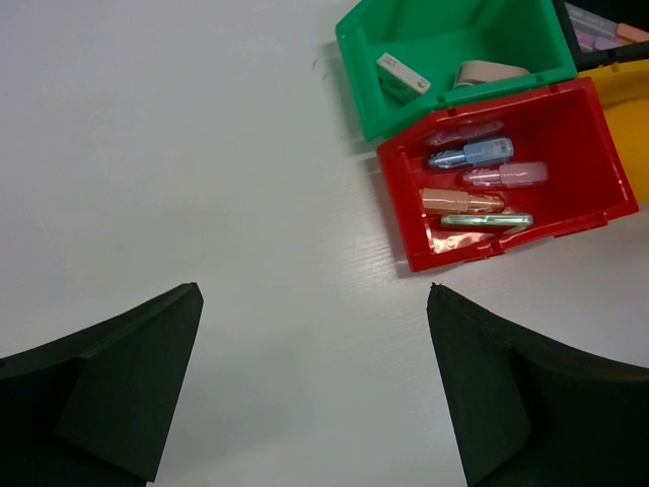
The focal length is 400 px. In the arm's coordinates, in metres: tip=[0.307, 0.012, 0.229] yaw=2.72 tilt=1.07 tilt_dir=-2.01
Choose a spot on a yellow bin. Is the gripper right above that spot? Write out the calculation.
Yellow bin: pixel (623, 83)
Going straight down, the gripper lands at: (312, 312)
Error right in the image ≈ 0.284 m
Error up in the image ≈ 0.203 m
Image right, in the arm's axes = (cos(yaw), sin(yaw)) = (cos(2.72), sin(2.72)) = (-0.912, 0.409)
Image up, in the arm's axes = (-sin(yaw), cos(yaw)) = (-0.409, -0.912)
Move = error right × image right + error up × image up = 0.284 × (-0.912, 0.409) + 0.203 × (-0.409, -0.912) = (-0.342, -0.069) m
New position = tip + move = (0.307, 0.012) + (-0.342, -0.069) = (-0.035, -0.057) m
Length of the move = √((-0.342)² + (-0.069)²) = 0.349 m
Lined up (within 0.02 m)? 0.349 ≥ 0.02, so no
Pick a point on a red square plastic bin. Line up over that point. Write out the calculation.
Red square plastic bin: pixel (555, 124)
Going straight down, the gripper lands at: (312, 312)
Error right in the image ≈ 0.224 m
Error up in the image ≈ 0.168 m
Image right, in the arm's axes = (cos(yaw), sin(yaw)) = (cos(2.72), sin(2.72)) = (-0.912, 0.409)
Image up, in the arm's axes = (-sin(yaw), cos(yaw)) = (-0.409, -0.912)
Move = error right × image right + error up × image up = 0.224 × (-0.912, 0.409) + 0.168 × (-0.409, -0.912) = (-0.273, -0.062) m
New position = tip + move = (0.307, 0.012) + (-0.273, -0.062) = (0.034, -0.050) m
Length of the move = √((-0.273)² + (-0.062)²) = 0.280 m
Already lined up (within 0.02 m)? 0.280 ≥ 0.02, so no
